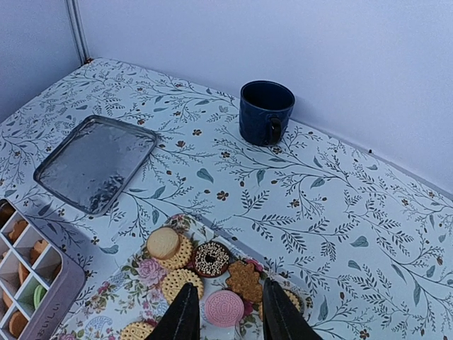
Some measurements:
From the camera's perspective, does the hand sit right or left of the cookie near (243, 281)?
left
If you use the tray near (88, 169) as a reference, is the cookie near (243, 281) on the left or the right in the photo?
right
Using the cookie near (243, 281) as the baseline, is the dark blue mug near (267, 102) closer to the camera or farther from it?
farther
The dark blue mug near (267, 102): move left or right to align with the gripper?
left
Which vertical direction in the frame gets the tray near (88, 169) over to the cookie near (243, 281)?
down
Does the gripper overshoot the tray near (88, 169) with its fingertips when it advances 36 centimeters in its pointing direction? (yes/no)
yes
